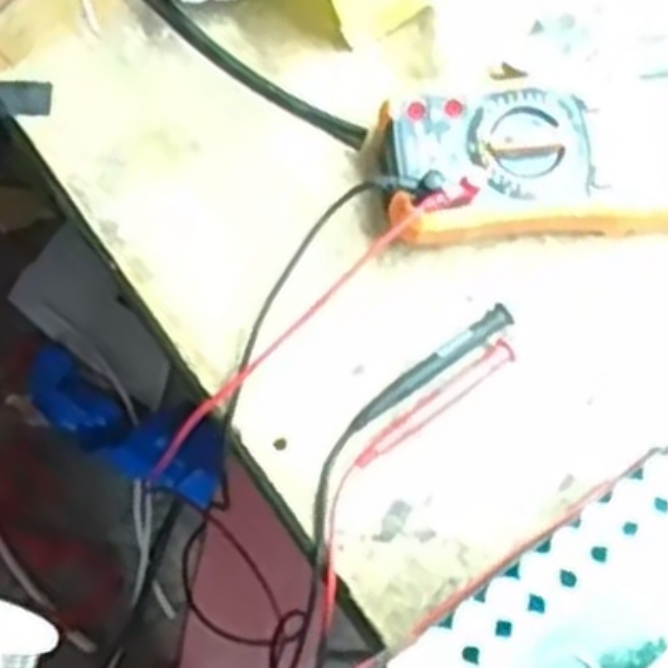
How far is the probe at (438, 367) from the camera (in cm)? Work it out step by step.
Opposite edges: (350, 425), (508, 311)
Actual size ≈ 9.9 cm
Size in pixels = √((508 − 350)² + (425 − 311)²) = 195 px
Focal length ≈ 1260 px
Depth = focal length × actual size / size in pixels = 1260 × 9.9 / 195 = 64.0 cm
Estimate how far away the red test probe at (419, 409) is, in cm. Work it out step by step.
Opposite edges: (352, 468), (511, 345)
Actual size ≈ 10.0 cm
Size in pixels = √((511 − 352)² + (468 − 345)²) = 201 px
Depth = focal length × actual size / size in pixels = 1260 × 10.0 / 201 = 62.7 cm
